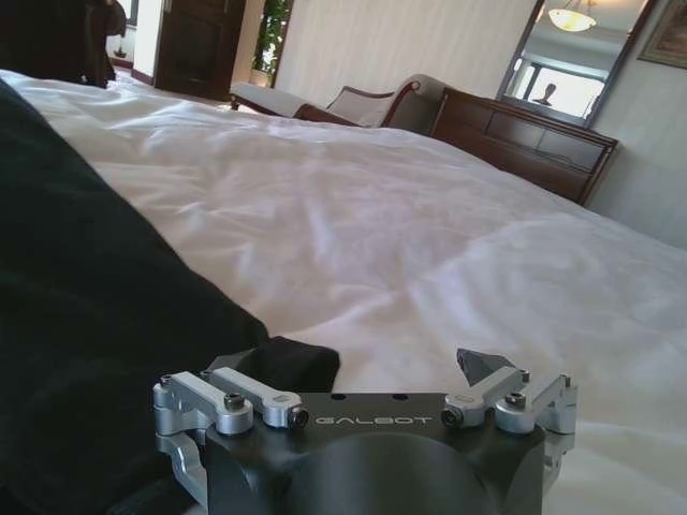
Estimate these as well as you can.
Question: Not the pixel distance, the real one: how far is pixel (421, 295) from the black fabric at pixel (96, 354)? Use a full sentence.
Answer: Measured point to point, pixel (421, 295) and the black fabric at pixel (96, 354) are 26.1 centimeters apart.

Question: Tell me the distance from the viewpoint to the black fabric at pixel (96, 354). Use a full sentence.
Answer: From the lens, the black fabric at pixel (96, 354) is about 20.5 centimeters away.

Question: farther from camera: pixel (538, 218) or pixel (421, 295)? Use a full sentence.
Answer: Between pixel (538, 218) and pixel (421, 295), the object deeper in the scene is pixel (538, 218).

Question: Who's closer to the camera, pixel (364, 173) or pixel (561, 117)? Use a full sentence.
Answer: Of pixel (364, 173) and pixel (561, 117), the one in front from the camera's view is pixel (364, 173).

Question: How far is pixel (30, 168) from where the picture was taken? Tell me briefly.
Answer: The image puts pixel (30, 168) at a depth of 30.5 centimeters.

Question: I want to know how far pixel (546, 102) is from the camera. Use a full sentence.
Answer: From the viewpoint of this photo, pixel (546, 102) is 294.9 centimeters away.

